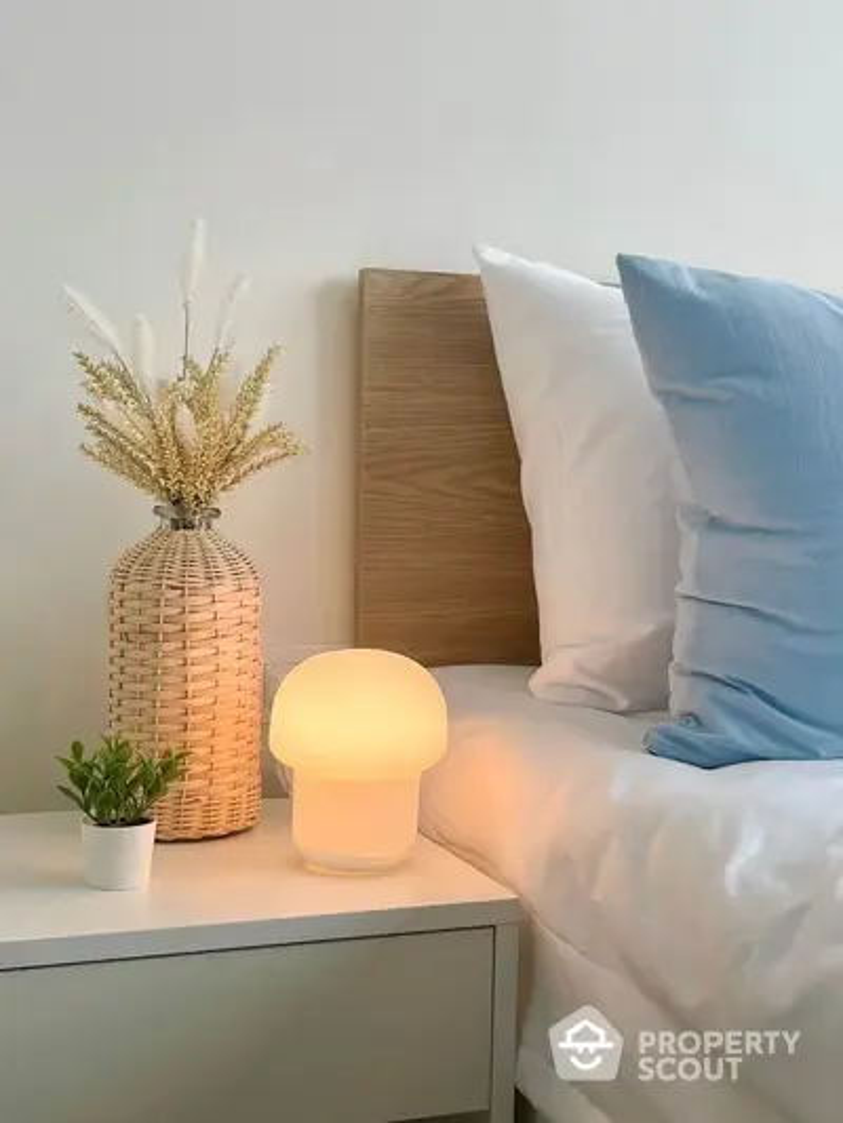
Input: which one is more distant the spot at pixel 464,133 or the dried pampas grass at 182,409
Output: spot at pixel 464,133
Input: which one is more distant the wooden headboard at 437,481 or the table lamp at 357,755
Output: wooden headboard
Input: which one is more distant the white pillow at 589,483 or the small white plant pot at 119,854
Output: white pillow
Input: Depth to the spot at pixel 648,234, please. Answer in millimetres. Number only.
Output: 2733
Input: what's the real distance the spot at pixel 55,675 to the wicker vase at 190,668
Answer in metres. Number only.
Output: 0.307
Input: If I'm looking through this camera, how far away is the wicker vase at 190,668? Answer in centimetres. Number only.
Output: 220.3
